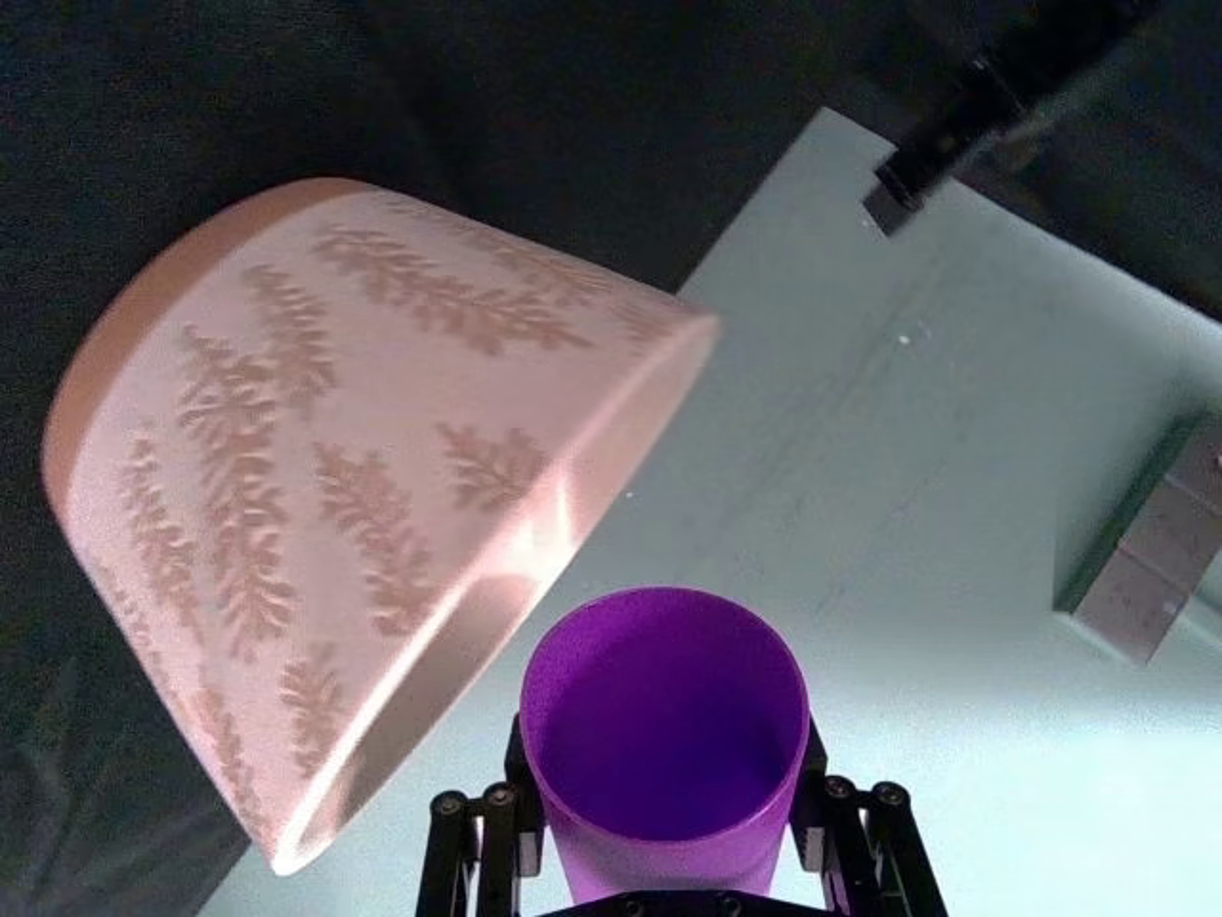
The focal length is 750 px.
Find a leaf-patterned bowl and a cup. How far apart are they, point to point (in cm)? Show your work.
Leaf-patterned bowl: pixel (363, 478), depth ≈ 10.3 cm
Cup: pixel (665, 736), depth ≈ 16.5 cm
Gap in the image plane ≈ 7.4 cm
Depth gap = 16.5 - 10.3 = 6.2 cm
Total distance = √(gap in the image plane² + depth gap²) = √(7.4² + 6.2²) = 9.7 cm
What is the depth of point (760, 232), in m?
0.852
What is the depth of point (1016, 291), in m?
0.835
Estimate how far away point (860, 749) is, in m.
0.776
